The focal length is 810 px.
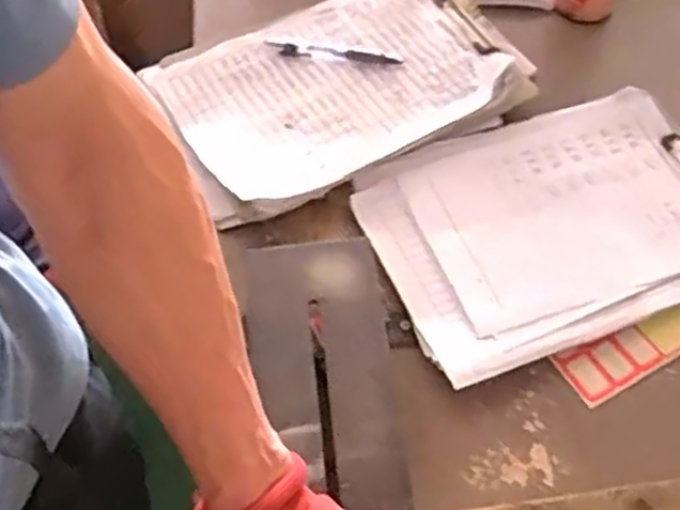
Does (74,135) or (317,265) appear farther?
(317,265)

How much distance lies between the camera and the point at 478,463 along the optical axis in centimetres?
57.5

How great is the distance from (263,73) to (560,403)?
1.357ft

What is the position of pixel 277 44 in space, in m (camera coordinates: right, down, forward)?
(-0.061, -0.207, 0.790)

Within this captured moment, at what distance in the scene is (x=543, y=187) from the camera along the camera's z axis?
69.8cm

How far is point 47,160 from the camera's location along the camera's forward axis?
0.353 m

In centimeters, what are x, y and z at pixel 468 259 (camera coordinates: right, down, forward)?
(10.6, 0.3, 65.8)

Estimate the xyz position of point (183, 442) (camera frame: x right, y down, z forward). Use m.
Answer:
(-0.081, 0.097, 0.427)

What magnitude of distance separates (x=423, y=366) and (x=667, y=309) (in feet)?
0.647

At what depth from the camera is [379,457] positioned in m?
0.537

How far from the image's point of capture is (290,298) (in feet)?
2.005

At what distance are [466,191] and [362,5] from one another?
243 mm

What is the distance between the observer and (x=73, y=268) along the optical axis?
0.382 m

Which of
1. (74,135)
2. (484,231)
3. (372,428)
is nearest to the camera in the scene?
(74,135)

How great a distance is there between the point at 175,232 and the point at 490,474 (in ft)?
1.000

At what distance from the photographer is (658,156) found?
2.310 feet

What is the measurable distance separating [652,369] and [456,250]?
0.177 meters

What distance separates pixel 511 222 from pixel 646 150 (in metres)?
0.149

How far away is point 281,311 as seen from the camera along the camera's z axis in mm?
605

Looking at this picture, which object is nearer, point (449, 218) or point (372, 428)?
point (372, 428)

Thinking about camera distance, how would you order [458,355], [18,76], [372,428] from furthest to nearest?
[458,355] → [372,428] → [18,76]

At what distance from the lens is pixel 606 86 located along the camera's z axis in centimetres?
85.5

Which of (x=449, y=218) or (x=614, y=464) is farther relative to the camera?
(x=449, y=218)
